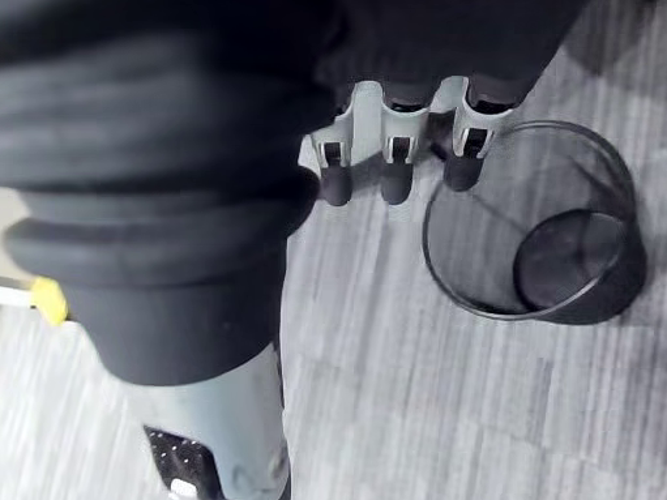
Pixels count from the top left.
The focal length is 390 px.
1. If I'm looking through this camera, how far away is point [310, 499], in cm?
82.9
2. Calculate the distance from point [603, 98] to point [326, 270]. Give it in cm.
64.3
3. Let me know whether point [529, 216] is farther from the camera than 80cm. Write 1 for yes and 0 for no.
0
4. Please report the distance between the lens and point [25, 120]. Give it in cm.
4.0
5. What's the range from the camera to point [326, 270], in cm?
99.8
